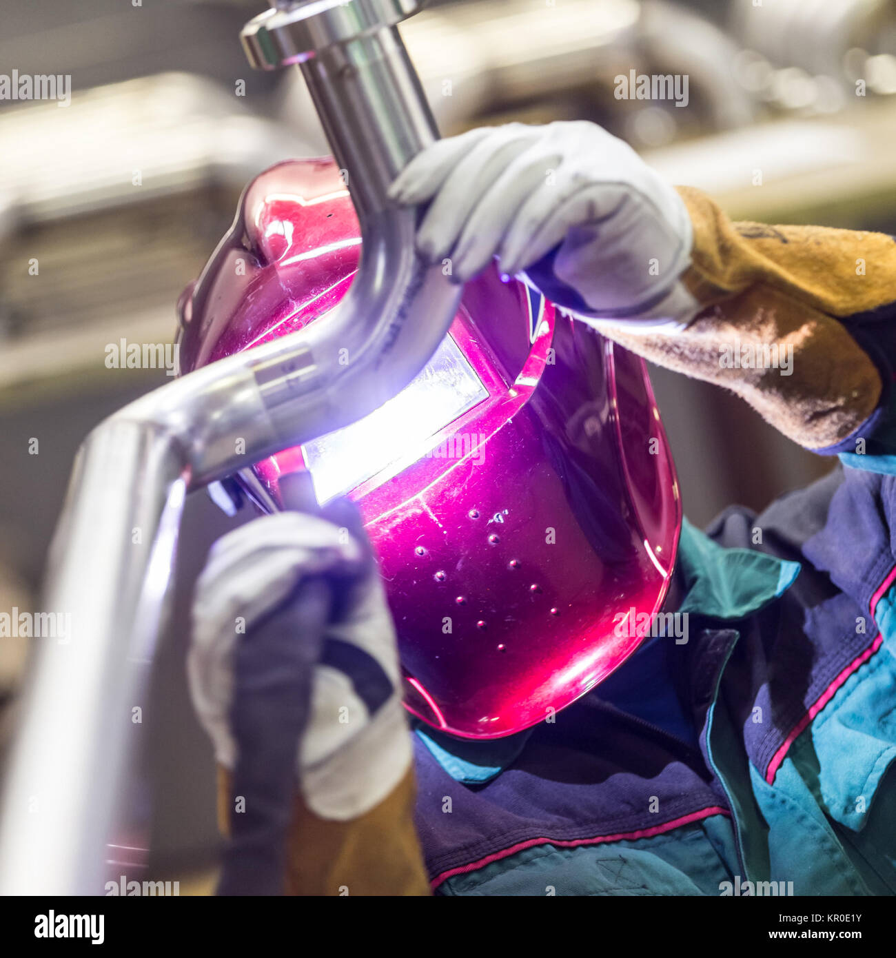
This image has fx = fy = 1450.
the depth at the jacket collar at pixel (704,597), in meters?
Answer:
I'd estimate 0.922 m.
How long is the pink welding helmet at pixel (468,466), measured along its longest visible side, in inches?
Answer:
I'd put the pink welding helmet at pixel (468,466) at 14.3 in.
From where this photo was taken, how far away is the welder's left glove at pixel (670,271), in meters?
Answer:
It's about 0.722 m away.
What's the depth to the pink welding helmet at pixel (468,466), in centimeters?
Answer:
The camera is 86.6 cm from the pink welding helmet at pixel (468,466).
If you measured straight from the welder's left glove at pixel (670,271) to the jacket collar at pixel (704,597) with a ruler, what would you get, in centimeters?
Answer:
Best guess: 27.3 cm.
